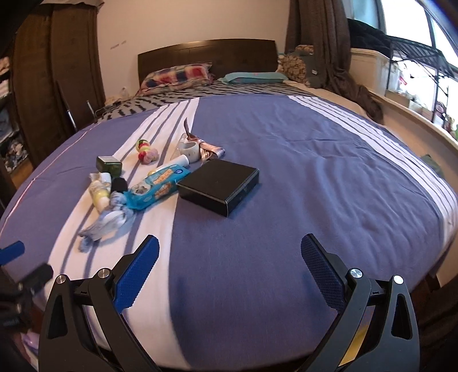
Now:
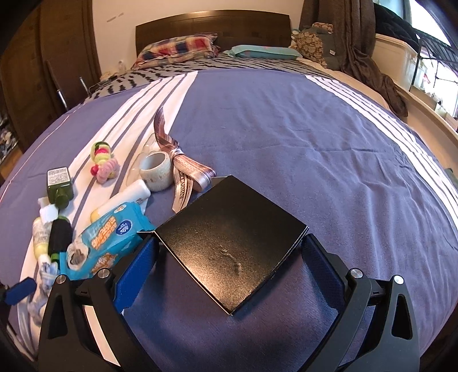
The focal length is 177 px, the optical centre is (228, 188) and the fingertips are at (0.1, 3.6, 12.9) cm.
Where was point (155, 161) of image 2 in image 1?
[188, 145]
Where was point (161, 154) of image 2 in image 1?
[191, 142]
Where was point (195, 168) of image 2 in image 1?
[213, 147]
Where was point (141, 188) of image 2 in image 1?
[184, 157]
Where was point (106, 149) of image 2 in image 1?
[147, 144]
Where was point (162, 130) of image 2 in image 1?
[188, 132]
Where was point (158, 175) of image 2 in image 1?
[193, 151]
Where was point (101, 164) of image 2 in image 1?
[147, 151]
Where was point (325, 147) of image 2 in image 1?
[292, 139]
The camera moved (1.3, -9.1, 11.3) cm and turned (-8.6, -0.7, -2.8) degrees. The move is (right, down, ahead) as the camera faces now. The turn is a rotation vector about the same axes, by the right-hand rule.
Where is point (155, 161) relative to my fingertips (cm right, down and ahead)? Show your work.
Match in image 1: (188, 145)
Lens distortion: small
Corrected for the turn = (188, 145) rotated by (8.6, 0.7, 2.8) degrees = (191, 114)
Shift in y = 114 - 161 = -47 px
Pixels from centre = 114 - 188 = -74 px
Depth = (focal length * move down - pixels from centre * move ahead) / shift = (177 * (-9.1) - (-74) * 11.3) / (-47) = (-1610.7 - (-836.2)) / (-47) = -774.5 / (-47) = 16.5 cm
Right of the camera ~ -7.4 cm
Down from the camera ~ -2.7 cm
From the fingertips = (right, down, depth) - fingertips = (-7.4, -2.7, 16.5) - (0.1, 3.6, 12.9) = (-7.5, -6.3, 3.6) cm
If I closed now, would that point be between the fingertips? no
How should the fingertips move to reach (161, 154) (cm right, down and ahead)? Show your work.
Match in image 1: (191, 142)
Lens distortion: small
Corrected for the turn = (191, 142) rotated by (8.6, 0.7, 2.8) degrees = (194, 111)
Shift in y = 111 - 154 = -43 px
Pixels from centre = 111 - 188 = -77 px
Depth = (focal length * move down - pixels from centre * move ahead) / shift = (177 * (-9.1) - (-77) * 11.3) / (-43) = (-1610.7 - (-870.1)) / (-43) = -740.6 / (-43) = 17.2 cm
Right of the camera ~ -7.0 cm
Down from the camera ~ -3.5 cm
From the fingertips = (right, down, depth) - fingertips = (-7.0, -3.5, 17.2) - (0.1, 3.6, 12.9) = (-7.1, -7.1, 4.3) cm
If I closed now, would that point be between the fingertips? no
